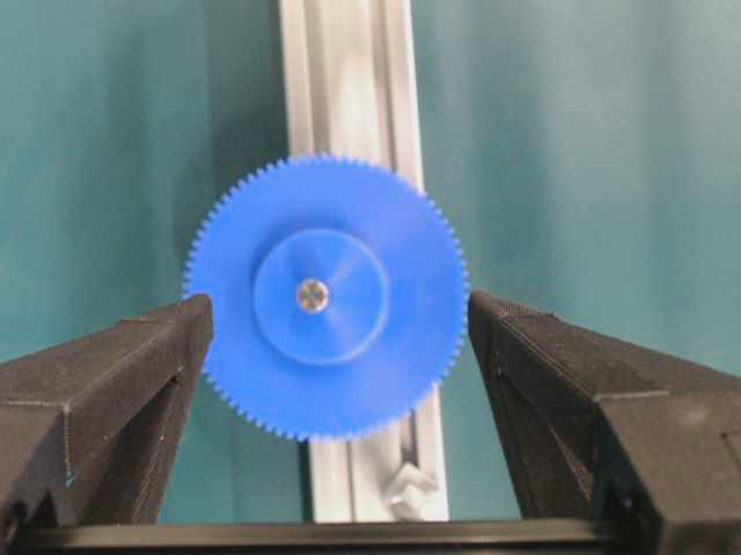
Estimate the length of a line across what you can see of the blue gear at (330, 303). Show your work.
Actual size ≈ 12.3 cm
Opposite edges: (291, 161), (367, 433)
Size in the image = √((367 − 291)² + (433 − 161)²) = 282 px
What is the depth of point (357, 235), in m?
0.319
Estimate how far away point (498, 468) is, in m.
0.358
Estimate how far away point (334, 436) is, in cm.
31.6
